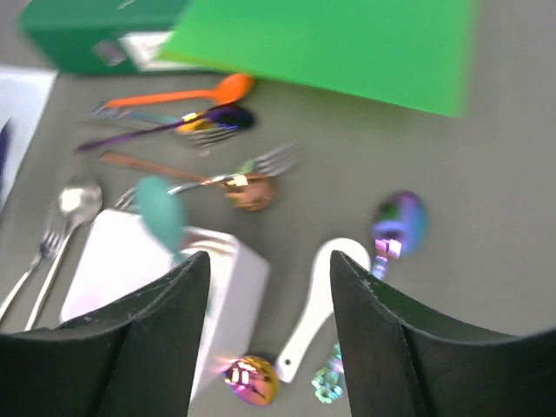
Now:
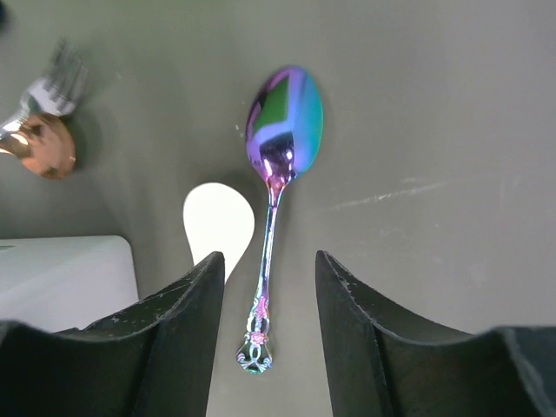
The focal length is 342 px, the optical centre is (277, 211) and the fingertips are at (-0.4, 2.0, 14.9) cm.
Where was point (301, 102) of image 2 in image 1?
[410, 215]
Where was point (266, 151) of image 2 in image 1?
[382, 234]
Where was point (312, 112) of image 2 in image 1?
[415, 222]
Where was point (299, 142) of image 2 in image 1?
[405, 237]
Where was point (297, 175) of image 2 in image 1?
[399, 256]
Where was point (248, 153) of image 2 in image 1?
[370, 232]
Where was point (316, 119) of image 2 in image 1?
[417, 227]
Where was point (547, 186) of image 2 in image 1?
out of view
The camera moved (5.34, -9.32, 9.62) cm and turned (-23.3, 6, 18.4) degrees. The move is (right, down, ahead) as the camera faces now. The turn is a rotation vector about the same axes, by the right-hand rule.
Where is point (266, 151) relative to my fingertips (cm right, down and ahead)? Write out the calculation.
Match in image 1: (382, 234)
Lens distortion: small
With the camera's turn undone = (382, 234) rotated by (23.3, -6, -18.4) degrees = (329, 62)
Shift in y = 62 - 151 = -89 px
Pixels from centre = 62 - 211 = -149 px
Depth = (focal length * move down - pixels from centre * move ahead) / shift = (342 * (-9.32) - (-149) * 9.62) / (-89) = (-3187.44 - (-1433.38)) / (-89) = -1754.06 / (-89) = 19.7 cm
Right of the camera = (x - centre x) * depth / focal length = (266 - 277) * 19.7 / 342 = -0.6 cm
Down from the camera = (y - centre y) * depth / focal length = (151 - 211) * 19.7 / 342 = -3.5 cm
Offset = (right, down, depth) - fingertips = (-0.6, -3.5, 19.7) - (-0.4, 2.0, 14.9) = (-0.2, -5.5, 4.8) cm
Is that point where the fingertips would close? no
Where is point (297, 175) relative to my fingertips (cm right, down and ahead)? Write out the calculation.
Match in image 1: (399, 256)
Lens distortion: small
With the camera's turn undone = (399, 256) rotated by (23.3, -6, -18.4) degrees = (351, 80)
Shift in y = 80 - 175 = -95 px
Pixels from centre = 80 - 211 = -131 px
Depth = (focal length * move down - pixels from centre * move ahead) / shift = (342 * (-9.32) - (-131) * 9.62) / (-95) = (-3187.44 - (-1260.22)) / (-95) = -1927.22 / (-95) = 20.3 cm
Right of the camera = (x - centre x) * depth / focal length = (297 - 277) * 20.3 / 342 = 1.2 cm
Down from the camera = (y - centre y) * depth / focal length = (175 - 211) * 20.3 / 342 = -2.1 cm
Offset = (right, down, depth) - fingertips = (1.2, -2.1, 20.3) - (-0.4, 2.0, 14.9) = (1.6, -4.1, 5.4) cm
Is that point where the fingertips would close? no
